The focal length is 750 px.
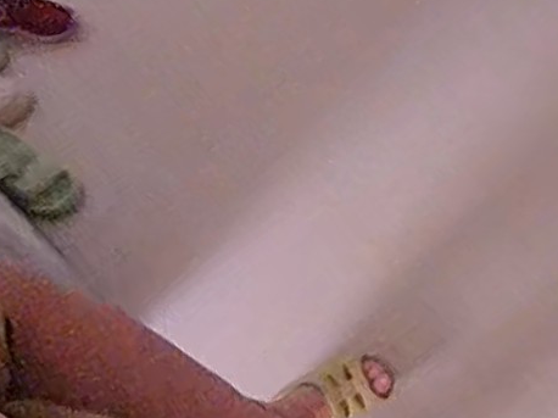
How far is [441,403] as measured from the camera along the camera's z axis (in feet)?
4.741

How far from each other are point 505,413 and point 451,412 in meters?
0.102

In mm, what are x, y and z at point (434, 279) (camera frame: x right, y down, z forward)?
(312, 139, 1526)

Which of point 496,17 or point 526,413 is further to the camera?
point 496,17

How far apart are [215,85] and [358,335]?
0.915 meters

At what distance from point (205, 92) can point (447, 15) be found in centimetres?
71.1

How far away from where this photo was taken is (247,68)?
7.195 feet

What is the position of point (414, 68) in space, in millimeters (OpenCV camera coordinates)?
(356, -368, 1929)

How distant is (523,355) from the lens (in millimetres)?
1458

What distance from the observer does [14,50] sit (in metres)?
1.542

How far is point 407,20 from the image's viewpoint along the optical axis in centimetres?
209.1

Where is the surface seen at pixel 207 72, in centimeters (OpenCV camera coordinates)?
(-20.9, -40.2, 216.0)

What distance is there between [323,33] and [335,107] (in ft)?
0.930

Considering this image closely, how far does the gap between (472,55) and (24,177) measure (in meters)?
1.139

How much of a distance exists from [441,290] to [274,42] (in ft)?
3.258

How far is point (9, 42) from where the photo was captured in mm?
1522

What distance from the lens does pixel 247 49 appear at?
7.241 ft

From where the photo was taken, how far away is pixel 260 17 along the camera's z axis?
2.235 metres

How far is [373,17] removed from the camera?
2.150 metres
